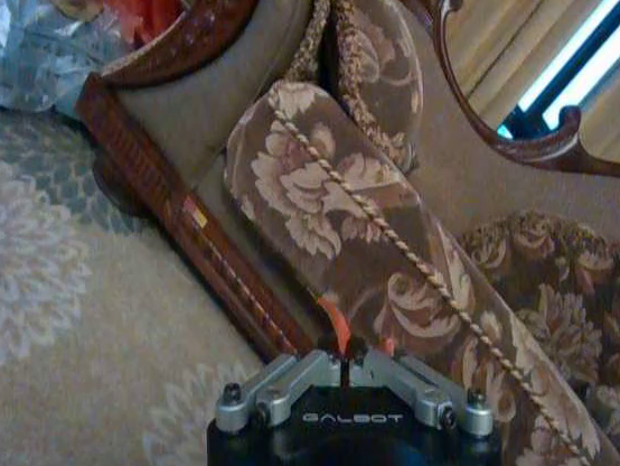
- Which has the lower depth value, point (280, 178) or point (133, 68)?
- point (280, 178)
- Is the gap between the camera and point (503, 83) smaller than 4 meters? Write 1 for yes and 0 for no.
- 1
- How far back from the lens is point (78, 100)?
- 0.764 meters
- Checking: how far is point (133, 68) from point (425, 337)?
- 0.671 meters
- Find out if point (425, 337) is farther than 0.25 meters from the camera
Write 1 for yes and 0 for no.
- 1
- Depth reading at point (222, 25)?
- 0.664 meters
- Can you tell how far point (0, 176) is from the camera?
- 0.668 meters
